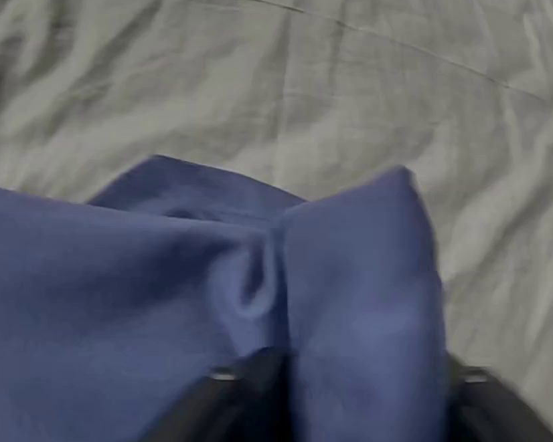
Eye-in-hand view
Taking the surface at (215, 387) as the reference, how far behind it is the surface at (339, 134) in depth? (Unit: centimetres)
12.6 cm

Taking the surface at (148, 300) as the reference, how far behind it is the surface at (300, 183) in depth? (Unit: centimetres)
5.3 cm

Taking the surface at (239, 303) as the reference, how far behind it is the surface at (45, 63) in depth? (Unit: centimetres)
3.3 cm

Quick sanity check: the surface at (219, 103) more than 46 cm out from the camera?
no

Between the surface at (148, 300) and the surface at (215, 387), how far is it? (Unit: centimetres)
6.8 cm

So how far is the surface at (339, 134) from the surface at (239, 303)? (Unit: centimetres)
11.8 cm

